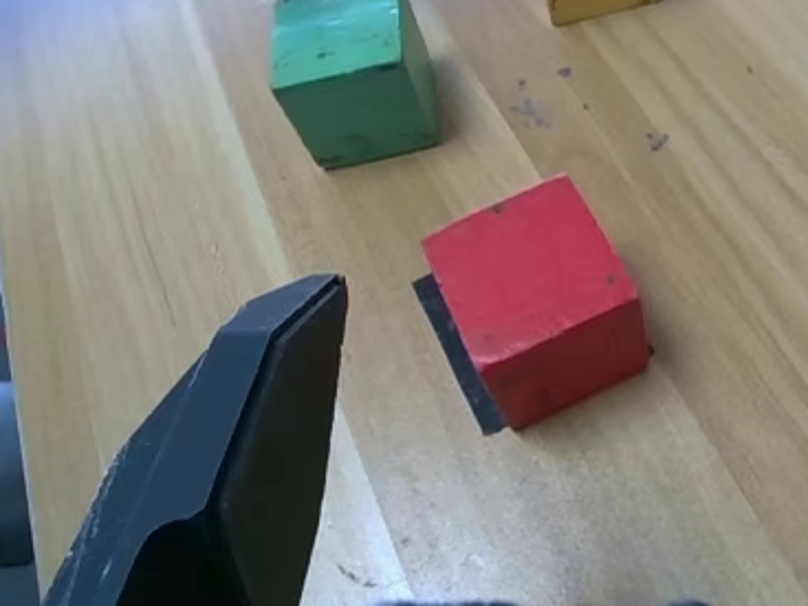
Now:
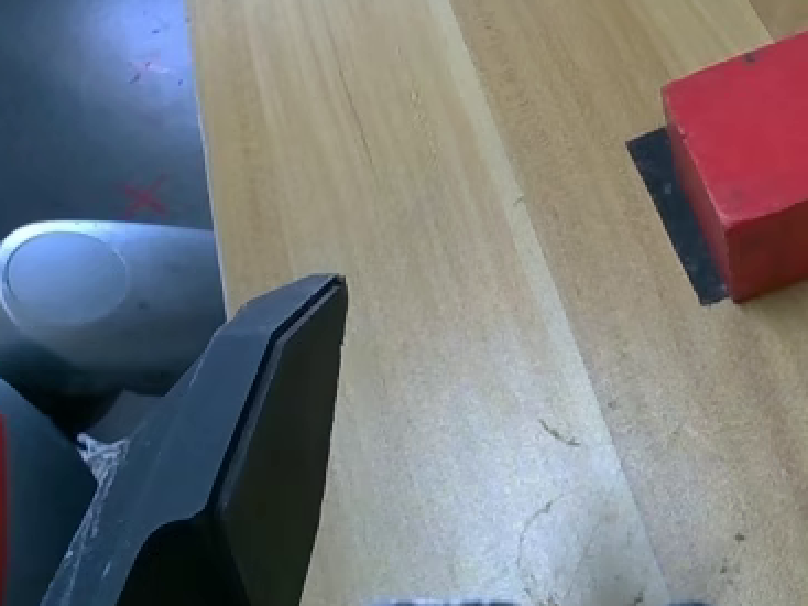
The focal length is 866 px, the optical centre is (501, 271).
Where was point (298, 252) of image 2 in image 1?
[99, 412]
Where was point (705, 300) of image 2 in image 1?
[488, 430]
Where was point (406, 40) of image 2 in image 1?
[205, 194]
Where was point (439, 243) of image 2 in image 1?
hidden
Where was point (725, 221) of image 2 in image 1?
[478, 364]
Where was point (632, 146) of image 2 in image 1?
[418, 286]
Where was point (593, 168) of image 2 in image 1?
[383, 309]
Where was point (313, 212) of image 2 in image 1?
[114, 372]
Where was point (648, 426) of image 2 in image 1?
[438, 560]
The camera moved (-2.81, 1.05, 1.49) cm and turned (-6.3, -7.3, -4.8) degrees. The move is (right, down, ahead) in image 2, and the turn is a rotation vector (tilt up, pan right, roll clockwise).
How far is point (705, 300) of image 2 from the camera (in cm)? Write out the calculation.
In image 1: (488, 430)
Lens distortion: small
Corrected for the turn = (488, 430) rotated by (6.3, 7.3, 4.8) degrees = (589, 337)
Shift in x = 589 − 705 = -116 px
Pixels from centre = 589 − 501 = 88 px
Depth = (focal length × move right − pixels from centre × move ahead) ÷ shift = (866 × (-2.81) − 88 × 1.49) ÷ (-116) = (-2433.46 − 131.12) ÷ (-116) = -2564.58 ÷ (-116) = 22.1 cm
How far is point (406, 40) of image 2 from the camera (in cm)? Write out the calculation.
In image 1: (205, 194)
Lens distortion: small
Corrected for the turn = (205, 194) rotated by (6.3, 7.3, 4.8) degrees = (331, 81)
Shift in x = 331 − 406 = -75 px
Pixels from centre = 331 − 501 = -170 px
Depth = (focal length × move right − pixels from centre × move ahead) ÷ shift = (866 × (-2.81) − (-170) × 1.49) ÷ (-75) = (-2433.46 − (-253.3)) ÷ (-75) = -2180.16 ÷ (-75) = 29.1 cm
